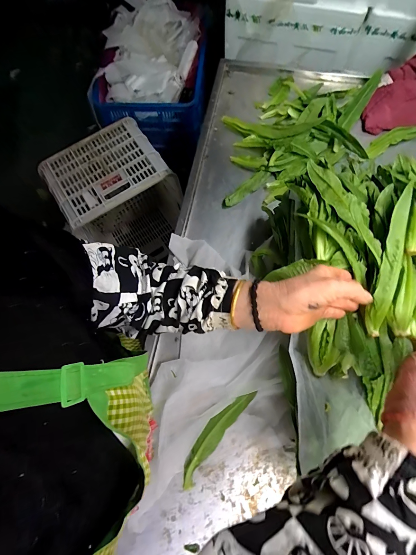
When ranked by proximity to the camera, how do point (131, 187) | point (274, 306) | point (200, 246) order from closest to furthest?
point (274, 306) → point (200, 246) → point (131, 187)

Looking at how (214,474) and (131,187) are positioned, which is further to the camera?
(131,187)

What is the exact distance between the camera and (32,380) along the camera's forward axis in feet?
0.603

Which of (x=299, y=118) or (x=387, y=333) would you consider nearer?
(x=387, y=333)

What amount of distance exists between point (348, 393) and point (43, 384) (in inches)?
15.79

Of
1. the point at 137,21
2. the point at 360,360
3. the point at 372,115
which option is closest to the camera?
the point at 360,360

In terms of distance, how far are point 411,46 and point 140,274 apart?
3.638 ft

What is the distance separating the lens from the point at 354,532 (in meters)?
0.207

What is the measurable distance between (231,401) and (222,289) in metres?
0.274

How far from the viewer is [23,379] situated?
0.179 m

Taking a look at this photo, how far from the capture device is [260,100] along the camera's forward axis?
2.365 ft

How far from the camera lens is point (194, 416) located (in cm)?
49.6

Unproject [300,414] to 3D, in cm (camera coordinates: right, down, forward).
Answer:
(13.2, 19.6, 37.8)

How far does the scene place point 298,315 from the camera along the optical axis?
30.5 centimetres

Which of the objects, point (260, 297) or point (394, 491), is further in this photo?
point (260, 297)

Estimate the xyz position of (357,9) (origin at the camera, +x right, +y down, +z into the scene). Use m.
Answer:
(0.443, -0.794, 0.784)

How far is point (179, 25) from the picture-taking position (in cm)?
114.5

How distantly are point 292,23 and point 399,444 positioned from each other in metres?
1.116

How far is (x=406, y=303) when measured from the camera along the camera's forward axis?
347mm

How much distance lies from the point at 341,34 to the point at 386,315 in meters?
0.960

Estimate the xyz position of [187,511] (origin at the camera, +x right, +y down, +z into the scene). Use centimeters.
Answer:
(-3.6, 41.3, 46.7)

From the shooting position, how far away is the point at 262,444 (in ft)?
1.608

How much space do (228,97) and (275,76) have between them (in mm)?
148
